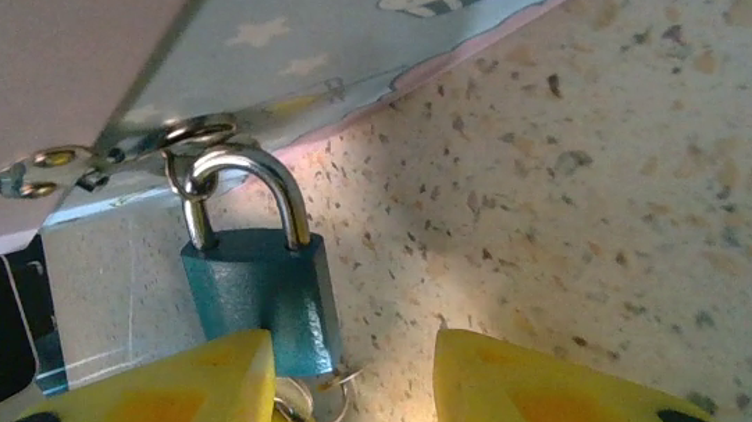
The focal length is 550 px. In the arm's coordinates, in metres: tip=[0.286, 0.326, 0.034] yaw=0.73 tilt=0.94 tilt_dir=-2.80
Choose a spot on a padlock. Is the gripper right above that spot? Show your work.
Padlock: at (263, 288)
Spot straight below the gripper: (353, 358)
Offset right in the picture: about -0.010 m
Offset up in the picture: about 0.013 m
Picture right, in the arm's axes = (cos(yaw), sin(yaw)) = (cos(0.73), sin(0.73)) = (0.745, 0.667)
Picture up, in the arm's axes = (-sin(yaw), cos(yaw)) = (-0.667, 0.745)
Move = offset right * picture right + offset up * picture up = -0.010 * (0.745, 0.667) + 0.013 * (-0.667, 0.745) = (-0.016, 0.003) m
Target = tip + move = (0.286, 0.326) + (-0.016, 0.003) = (0.270, 0.329) m
Distance to move = sqrt((-0.016)^2 + 0.003^2) = 0.016 m
Lined up (within 0.02 m)? 0.016 < 0.02, so yes
